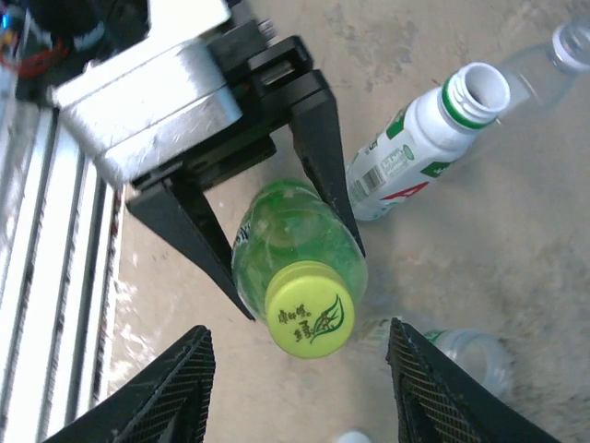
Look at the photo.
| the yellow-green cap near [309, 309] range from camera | 12 centimetres |
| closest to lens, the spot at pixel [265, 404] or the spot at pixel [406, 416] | the spot at pixel [406, 416] |
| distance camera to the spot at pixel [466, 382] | 6 centimetres |
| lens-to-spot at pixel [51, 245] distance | 32 centimetres |
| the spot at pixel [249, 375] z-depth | 33 centimetres |
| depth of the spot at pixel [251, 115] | 15 centimetres |
